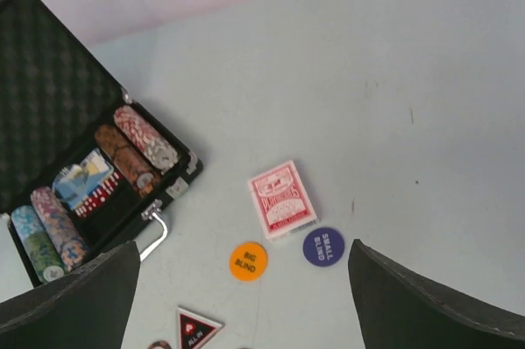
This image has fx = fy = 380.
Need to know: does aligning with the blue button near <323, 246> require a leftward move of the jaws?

nope

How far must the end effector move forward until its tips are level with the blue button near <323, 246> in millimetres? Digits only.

161

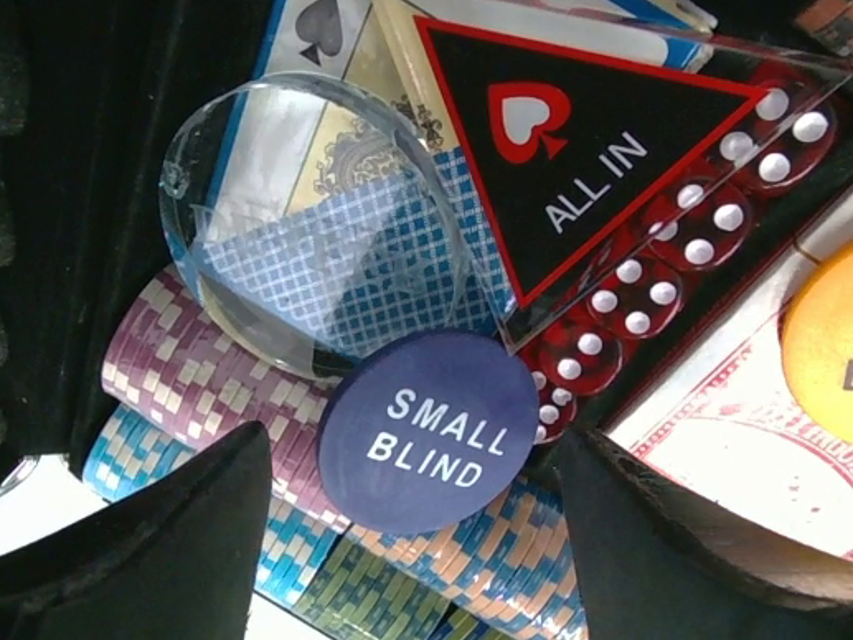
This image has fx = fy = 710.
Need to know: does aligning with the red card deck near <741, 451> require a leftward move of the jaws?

nope

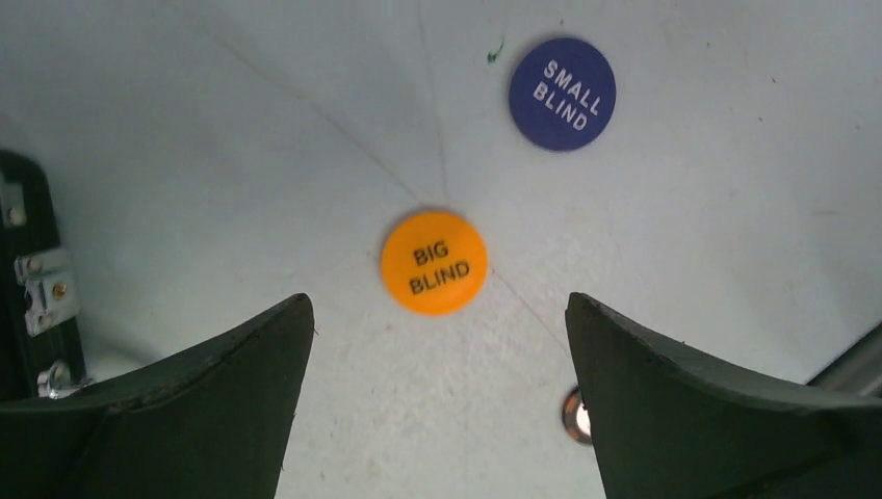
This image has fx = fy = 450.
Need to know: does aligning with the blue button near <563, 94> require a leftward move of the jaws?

nope

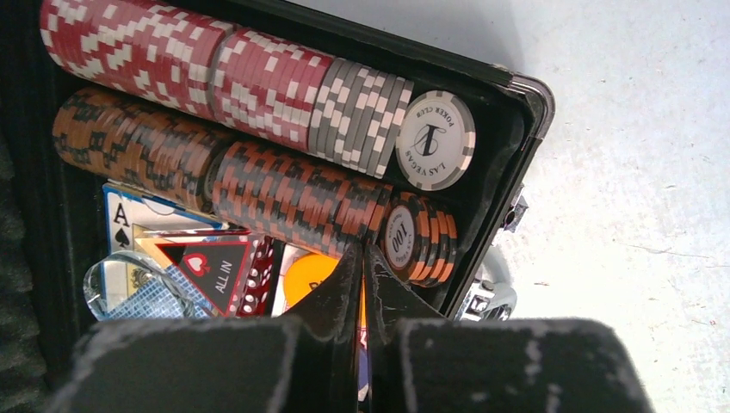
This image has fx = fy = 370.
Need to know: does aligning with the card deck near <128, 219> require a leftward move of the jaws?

yep

